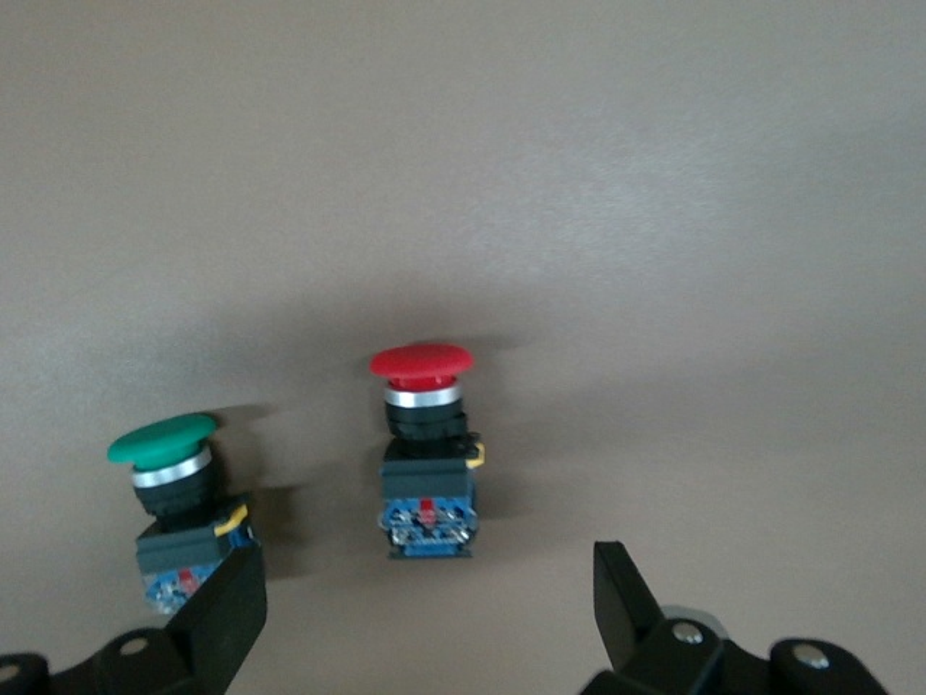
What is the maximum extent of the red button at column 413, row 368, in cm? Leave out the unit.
3.6
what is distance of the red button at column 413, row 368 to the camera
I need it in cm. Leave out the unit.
20.3
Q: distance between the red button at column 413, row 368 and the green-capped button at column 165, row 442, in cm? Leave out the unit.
9.8
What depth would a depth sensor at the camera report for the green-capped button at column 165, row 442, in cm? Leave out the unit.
20.8
